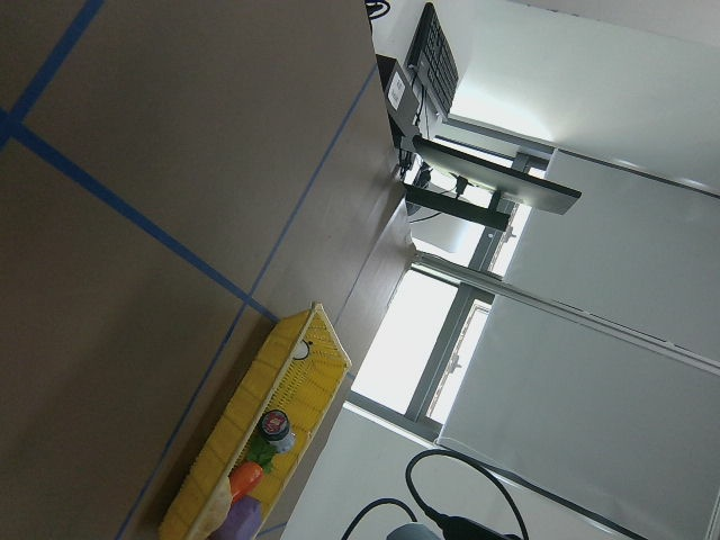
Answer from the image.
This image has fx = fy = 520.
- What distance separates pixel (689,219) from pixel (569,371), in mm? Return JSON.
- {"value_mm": 608}
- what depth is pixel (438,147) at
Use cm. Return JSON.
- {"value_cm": 100.2}
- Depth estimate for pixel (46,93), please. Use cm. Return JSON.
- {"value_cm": 31.8}
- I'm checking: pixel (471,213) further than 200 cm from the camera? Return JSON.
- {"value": false}
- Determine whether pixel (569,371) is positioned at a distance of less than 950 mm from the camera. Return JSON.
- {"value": false}
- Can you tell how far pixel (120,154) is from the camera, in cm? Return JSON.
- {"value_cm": 38.5}
